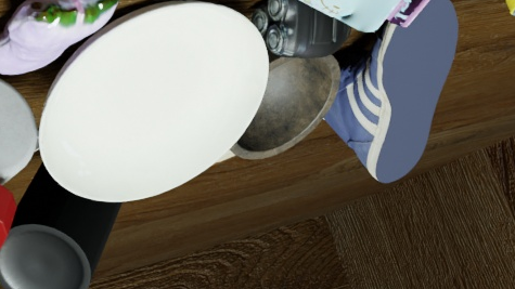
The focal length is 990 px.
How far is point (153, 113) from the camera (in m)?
0.713
